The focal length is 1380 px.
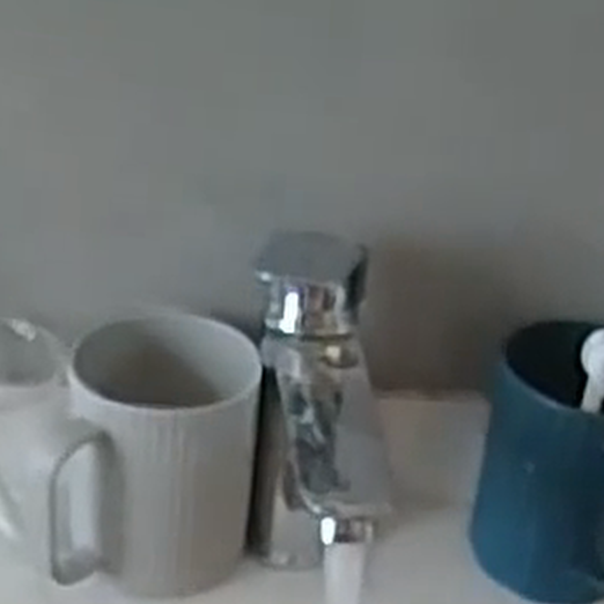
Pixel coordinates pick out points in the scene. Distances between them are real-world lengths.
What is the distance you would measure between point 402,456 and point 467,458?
0.033 m

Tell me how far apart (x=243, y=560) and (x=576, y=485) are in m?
0.157

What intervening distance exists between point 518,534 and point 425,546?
0.051 m

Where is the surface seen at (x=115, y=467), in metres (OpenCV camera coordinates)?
(-0.078, 0.069, 0.573)

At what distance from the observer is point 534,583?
63.0 cm

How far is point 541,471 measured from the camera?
1.990 feet

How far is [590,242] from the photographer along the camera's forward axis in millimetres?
688

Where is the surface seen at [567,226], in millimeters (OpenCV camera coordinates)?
(132, -37, 689)

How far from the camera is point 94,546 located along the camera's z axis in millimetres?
608

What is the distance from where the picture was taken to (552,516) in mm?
617

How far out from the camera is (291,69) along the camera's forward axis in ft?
2.333

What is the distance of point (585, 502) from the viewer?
1.996 feet

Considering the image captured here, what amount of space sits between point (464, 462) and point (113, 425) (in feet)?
0.618

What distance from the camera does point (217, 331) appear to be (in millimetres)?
631

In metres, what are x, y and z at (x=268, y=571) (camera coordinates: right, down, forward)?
(-0.016, 0.125, 0.633)

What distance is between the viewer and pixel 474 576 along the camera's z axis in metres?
0.641

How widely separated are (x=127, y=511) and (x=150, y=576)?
0.035 metres

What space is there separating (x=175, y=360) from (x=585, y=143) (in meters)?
0.228
